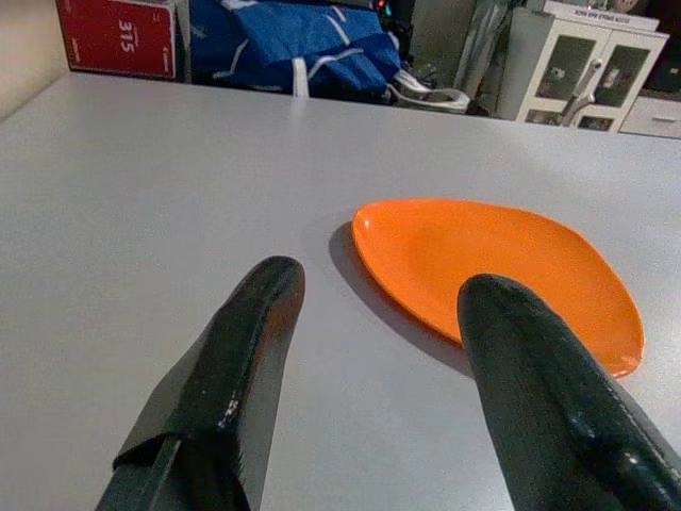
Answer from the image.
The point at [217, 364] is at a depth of 6.4 centimeters.
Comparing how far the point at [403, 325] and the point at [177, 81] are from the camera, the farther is the point at [177, 81].
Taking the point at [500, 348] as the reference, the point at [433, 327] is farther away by 19.4 centimeters.
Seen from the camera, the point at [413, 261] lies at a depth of 34.9 centimeters.
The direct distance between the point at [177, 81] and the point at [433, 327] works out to 63.5 centimeters.
